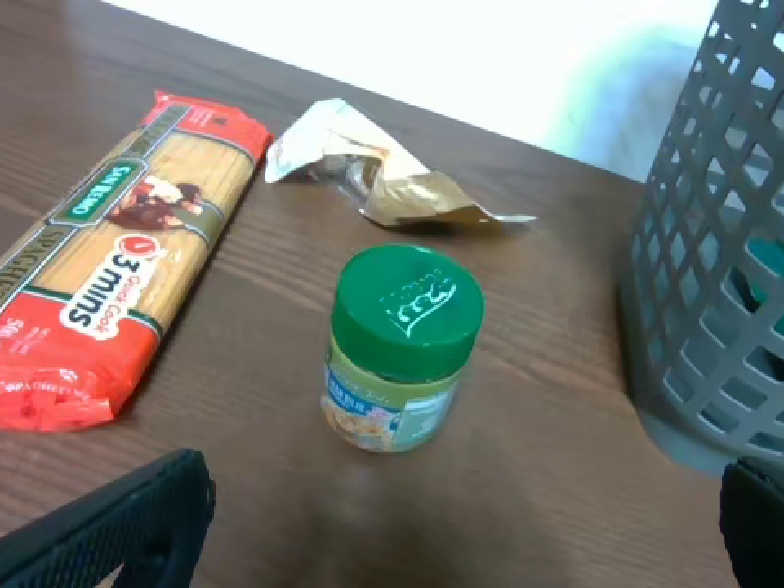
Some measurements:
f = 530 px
From the camera's view, can you rule out the long red pasta packet located at (54,327) being to the left of the pale wrapper?
Answer:
No.
If a robot that mixes up left and right were told to grab the one on the left in this view, which of the long red pasta packet located at (54,327) or the green-lidded jar would it grab?
Answer:
The green-lidded jar.
If you ran a tape measure from the lens to each object, which of the pale wrapper or the long red pasta packet located at (54,327) would give the smaller reading?
Answer:
The long red pasta packet.
